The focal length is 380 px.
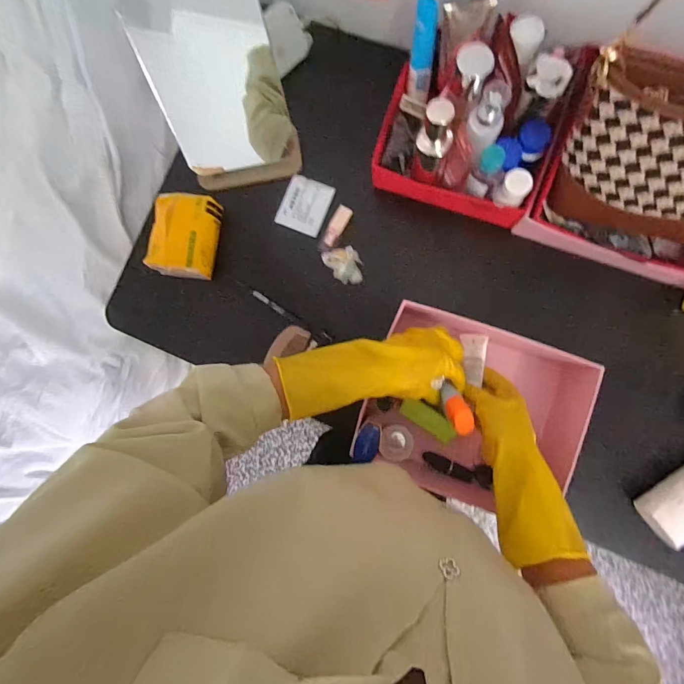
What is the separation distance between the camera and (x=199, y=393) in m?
0.35

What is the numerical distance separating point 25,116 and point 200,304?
0.51 m

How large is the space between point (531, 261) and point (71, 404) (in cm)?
93.1

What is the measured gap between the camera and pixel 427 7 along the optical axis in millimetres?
478

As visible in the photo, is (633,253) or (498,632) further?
(633,253)

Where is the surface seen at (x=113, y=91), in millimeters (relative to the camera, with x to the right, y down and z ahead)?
(-395, -436, 668)

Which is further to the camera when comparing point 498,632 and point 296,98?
point 296,98

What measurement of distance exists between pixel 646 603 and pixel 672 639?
5.19 inches

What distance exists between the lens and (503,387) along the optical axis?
47.1cm

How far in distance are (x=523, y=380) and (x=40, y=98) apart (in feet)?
3.18

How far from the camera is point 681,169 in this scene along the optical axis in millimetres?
386

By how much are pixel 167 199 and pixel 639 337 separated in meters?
0.74

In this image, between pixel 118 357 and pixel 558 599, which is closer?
pixel 558 599

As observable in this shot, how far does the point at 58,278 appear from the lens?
77.5 cm

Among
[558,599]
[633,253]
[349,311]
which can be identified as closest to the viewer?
[558,599]

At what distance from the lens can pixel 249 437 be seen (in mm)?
367

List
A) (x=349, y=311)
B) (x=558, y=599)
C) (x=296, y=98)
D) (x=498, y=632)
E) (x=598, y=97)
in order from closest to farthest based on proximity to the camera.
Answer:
(x=498, y=632) → (x=558, y=599) → (x=598, y=97) → (x=296, y=98) → (x=349, y=311)

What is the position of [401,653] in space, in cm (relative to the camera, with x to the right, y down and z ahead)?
(3.1, 15.9, 20.0)

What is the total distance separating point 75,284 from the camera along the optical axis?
75.9 centimetres

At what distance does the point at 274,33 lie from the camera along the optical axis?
59.0 cm

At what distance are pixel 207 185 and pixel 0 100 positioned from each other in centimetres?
49.2

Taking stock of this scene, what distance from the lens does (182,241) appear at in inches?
22.24

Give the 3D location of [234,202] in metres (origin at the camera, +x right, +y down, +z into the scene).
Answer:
(-0.182, -0.239, 0.654)
